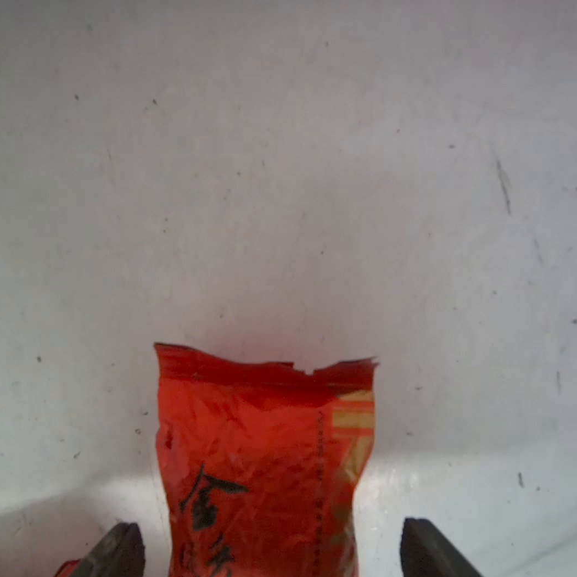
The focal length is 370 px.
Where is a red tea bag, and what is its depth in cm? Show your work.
Location: (267, 433)
Edge pixels: (167, 499), (351, 499)
Apparent size = 351 − 167 = 184 px
Physical size ≈ 4.2 cm
Depth = focal length × physical size / apparent size = 370 × 4.2 / 184 = 8.4 cm
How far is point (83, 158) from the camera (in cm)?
9.4
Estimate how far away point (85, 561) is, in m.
0.07
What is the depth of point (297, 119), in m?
0.09
